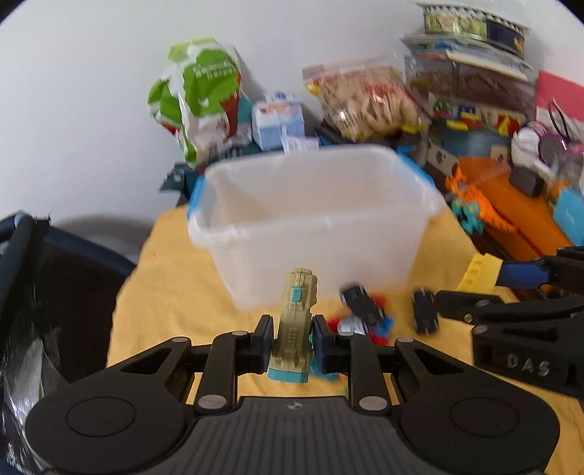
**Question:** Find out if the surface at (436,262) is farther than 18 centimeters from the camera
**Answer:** yes

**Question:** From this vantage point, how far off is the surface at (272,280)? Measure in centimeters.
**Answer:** Estimated at 31.2 centimeters.

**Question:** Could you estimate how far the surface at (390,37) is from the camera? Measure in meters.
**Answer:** Somewhere near 0.539 meters.

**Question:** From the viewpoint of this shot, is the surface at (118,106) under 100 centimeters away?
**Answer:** yes

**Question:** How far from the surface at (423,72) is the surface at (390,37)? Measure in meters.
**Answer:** approx 0.156 meters

